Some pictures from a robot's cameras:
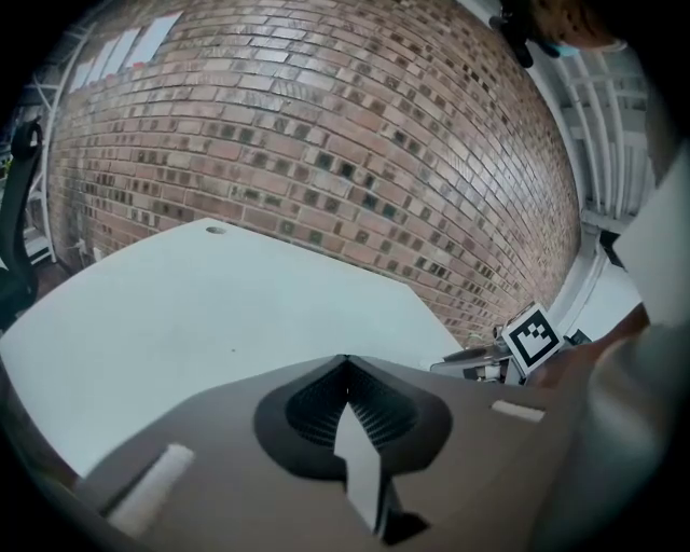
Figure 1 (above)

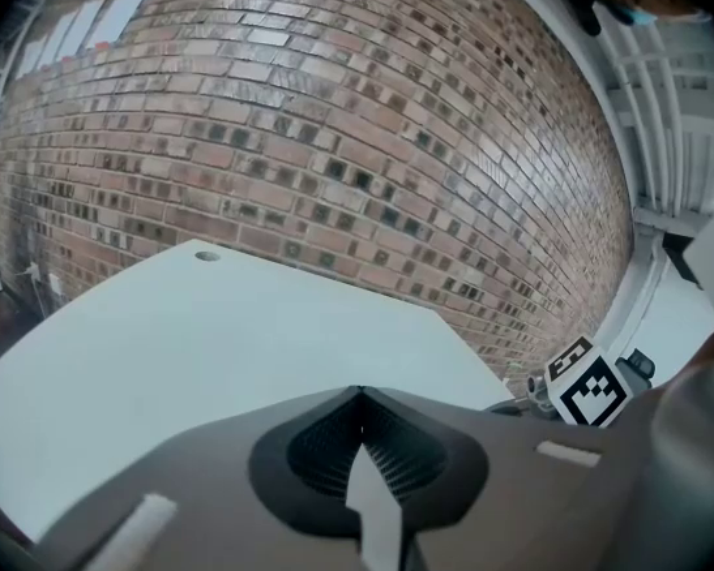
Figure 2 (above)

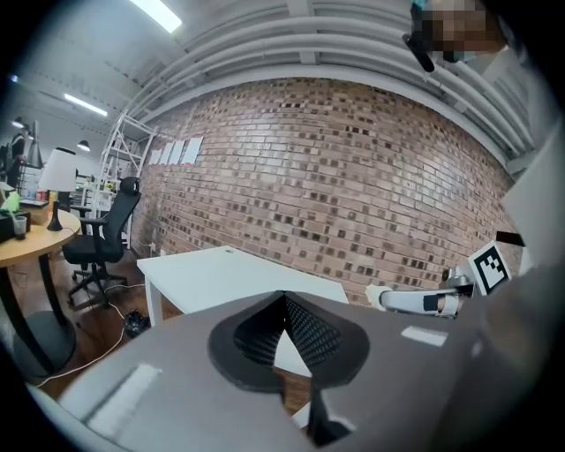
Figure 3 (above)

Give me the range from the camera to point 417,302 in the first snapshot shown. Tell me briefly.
Maybe 21.0 in.
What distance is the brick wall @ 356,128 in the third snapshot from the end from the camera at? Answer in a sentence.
It's 15.8 in away.
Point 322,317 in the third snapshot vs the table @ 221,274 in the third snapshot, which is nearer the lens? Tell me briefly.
Point 322,317 in the third snapshot.
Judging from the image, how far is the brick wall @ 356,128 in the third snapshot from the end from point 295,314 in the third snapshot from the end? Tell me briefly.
Close to 21.7 in.
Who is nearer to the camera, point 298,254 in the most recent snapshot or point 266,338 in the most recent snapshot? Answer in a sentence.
That's point 266,338 in the most recent snapshot.
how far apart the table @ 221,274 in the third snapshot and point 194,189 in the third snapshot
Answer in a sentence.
That's roughly 36.3 in.
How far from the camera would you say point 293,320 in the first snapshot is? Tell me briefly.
Around 9.5 in.
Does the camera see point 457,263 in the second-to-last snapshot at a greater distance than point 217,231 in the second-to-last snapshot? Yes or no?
Yes
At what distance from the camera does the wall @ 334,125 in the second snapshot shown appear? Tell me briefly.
About 16.5 in from the camera.
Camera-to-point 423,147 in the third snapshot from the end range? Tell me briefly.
Roughly 17.5 in.
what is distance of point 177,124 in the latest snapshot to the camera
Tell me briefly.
48.3 in.
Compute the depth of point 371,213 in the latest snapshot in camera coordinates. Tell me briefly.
Around 28.0 in.
